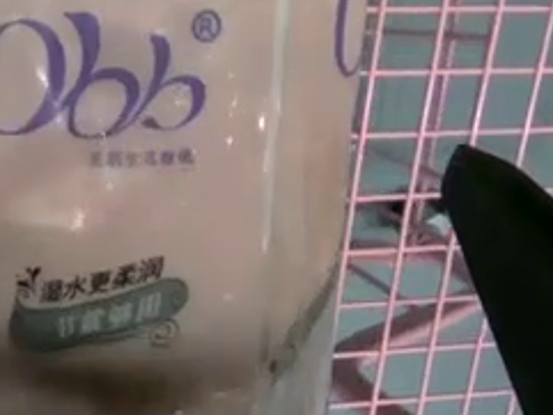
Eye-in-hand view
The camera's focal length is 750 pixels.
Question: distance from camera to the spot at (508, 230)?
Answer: Around 117 millimetres.

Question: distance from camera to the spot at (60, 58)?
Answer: Around 90 millimetres.

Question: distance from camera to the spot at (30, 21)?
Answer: Around 88 millimetres.

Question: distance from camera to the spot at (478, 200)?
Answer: Around 125 millimetres.

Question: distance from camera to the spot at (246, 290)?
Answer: Around 105 millimetres.

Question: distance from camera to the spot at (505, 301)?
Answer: Around 119 millimetres.

